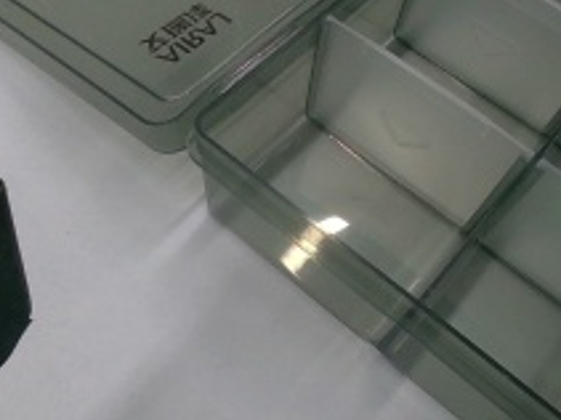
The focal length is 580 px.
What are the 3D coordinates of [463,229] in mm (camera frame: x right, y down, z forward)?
(53, 6, 168)

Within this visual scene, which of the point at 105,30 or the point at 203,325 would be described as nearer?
the point at 203,325

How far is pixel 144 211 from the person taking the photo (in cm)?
16.8

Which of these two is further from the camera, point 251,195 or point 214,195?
point 214,195

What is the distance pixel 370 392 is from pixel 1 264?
3.94 inches

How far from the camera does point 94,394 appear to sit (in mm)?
142

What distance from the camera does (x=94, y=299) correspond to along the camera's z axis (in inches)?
6.06

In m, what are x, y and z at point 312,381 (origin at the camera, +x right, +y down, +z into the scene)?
(0.008, 0.045, 0.148)

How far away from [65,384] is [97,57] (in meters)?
0.097

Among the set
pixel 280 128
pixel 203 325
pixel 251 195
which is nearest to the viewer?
pixel 251 195

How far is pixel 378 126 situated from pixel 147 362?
91mm

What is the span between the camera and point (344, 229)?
0.169m

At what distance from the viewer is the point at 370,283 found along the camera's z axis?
120 millimetres

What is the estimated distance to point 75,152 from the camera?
0.176m

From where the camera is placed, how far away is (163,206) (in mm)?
169

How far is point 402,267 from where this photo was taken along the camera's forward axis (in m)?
0.165

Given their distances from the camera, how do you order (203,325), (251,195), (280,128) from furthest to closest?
(280,128) > (203,325) > (251,195)

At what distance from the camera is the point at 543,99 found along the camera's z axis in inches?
7.09

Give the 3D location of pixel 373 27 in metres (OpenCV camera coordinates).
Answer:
(0.031, -0.061, 0.200)

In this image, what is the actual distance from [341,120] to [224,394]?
0.086 meters

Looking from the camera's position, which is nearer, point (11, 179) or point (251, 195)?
point (251, 195)

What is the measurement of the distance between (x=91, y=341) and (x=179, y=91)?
0.073m

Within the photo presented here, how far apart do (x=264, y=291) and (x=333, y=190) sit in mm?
39
